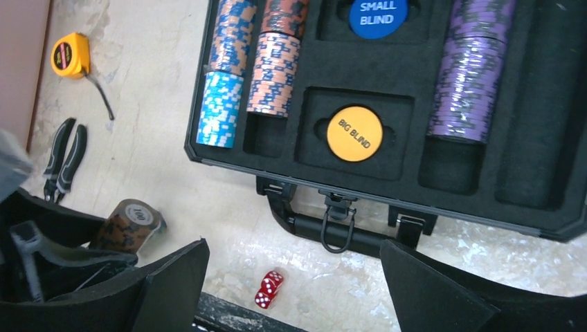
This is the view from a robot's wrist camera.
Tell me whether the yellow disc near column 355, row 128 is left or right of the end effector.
right
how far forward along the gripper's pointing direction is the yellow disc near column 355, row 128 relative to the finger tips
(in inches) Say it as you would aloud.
five inches
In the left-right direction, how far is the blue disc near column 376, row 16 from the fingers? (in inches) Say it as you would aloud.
three inches to the right
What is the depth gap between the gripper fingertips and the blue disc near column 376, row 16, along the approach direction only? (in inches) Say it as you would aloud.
eight inches
